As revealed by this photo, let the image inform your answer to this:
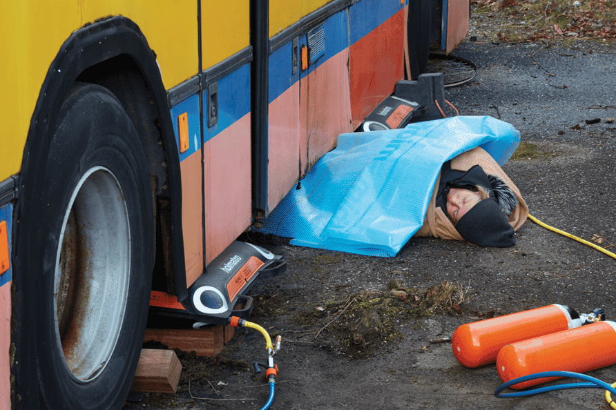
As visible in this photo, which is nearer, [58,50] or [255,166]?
[58,50]

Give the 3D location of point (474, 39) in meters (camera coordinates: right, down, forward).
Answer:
(2.11, -2.09, 11.29)

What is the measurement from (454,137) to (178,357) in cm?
237

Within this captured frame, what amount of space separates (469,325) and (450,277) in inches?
39.4

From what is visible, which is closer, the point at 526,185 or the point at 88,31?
the point at 88,31

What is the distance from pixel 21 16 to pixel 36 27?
8 cm

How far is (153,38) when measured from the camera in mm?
3035

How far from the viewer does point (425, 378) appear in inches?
143

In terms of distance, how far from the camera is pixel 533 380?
3.42m

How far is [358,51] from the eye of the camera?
6.16 metres

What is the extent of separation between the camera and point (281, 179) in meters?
4.71

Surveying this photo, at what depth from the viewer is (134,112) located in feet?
10.2

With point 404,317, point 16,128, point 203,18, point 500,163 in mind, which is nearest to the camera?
point 16,128

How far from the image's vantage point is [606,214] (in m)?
5.47

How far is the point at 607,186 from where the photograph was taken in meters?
5.99

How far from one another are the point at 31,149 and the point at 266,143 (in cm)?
208

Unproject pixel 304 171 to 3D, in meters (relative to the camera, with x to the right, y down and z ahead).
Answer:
(-0.02, -0.20, 5.20)

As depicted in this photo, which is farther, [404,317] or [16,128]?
[404,317]

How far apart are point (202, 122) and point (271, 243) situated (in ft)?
5.51

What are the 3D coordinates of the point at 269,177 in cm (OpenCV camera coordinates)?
(-19, -14, 448)

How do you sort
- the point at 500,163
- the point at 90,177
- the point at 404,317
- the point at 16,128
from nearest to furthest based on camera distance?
1. the point at 16,128
2. the point at 90,177
3. the point at 404,317
4. the point at 500,163

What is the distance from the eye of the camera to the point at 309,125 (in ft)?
17.1

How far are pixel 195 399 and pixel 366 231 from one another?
1.82m
